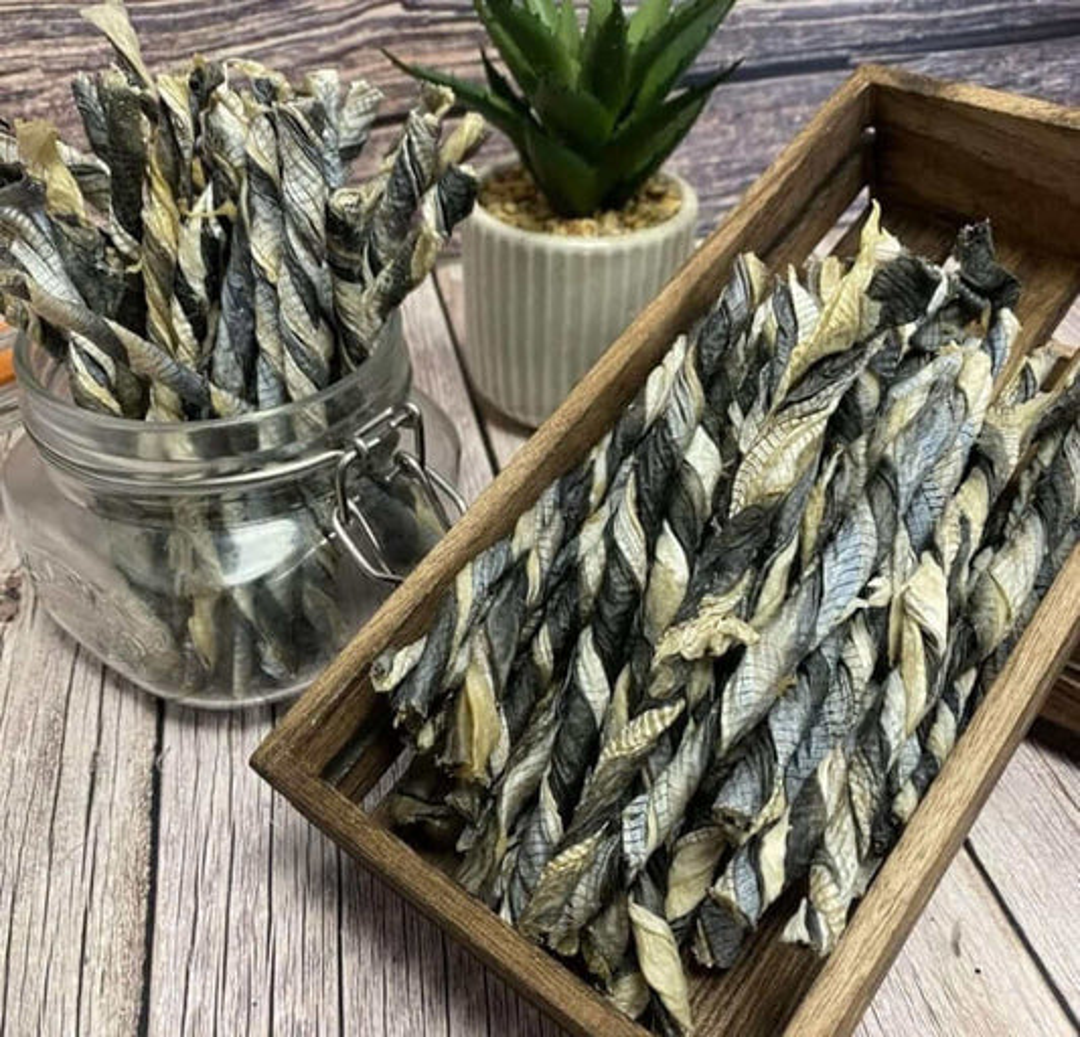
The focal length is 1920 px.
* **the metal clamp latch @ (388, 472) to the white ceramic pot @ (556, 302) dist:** 10 cm
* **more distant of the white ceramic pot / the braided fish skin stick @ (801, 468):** the white ceramic pot
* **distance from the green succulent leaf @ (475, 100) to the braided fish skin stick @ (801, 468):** 20 cm
